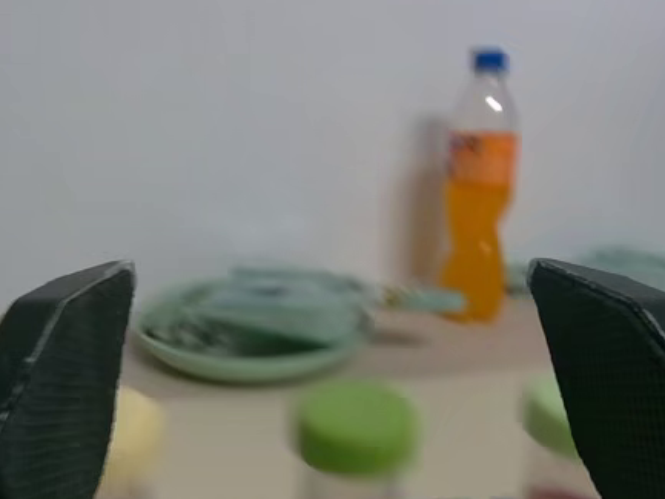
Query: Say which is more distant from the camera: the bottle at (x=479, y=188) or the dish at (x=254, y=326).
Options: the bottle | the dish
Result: the bottle
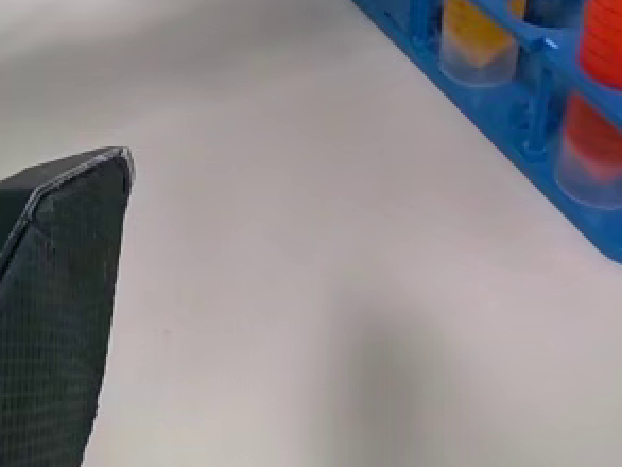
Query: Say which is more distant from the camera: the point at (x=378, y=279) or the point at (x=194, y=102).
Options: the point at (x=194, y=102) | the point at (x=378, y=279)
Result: the point at (x=194, y=102)
